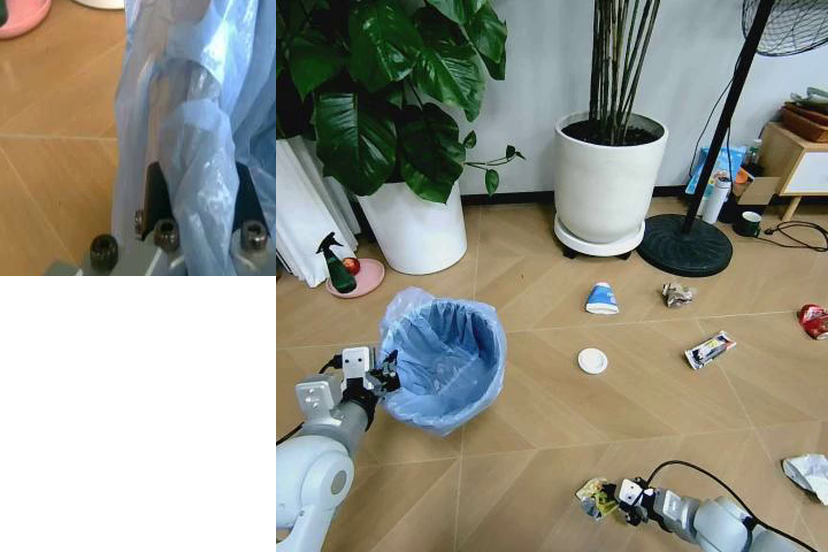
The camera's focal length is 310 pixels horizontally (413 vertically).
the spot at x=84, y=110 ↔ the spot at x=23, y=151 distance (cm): 13.0
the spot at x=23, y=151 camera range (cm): 61.1
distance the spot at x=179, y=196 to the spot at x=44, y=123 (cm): 58.5
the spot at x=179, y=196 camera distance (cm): 9.3
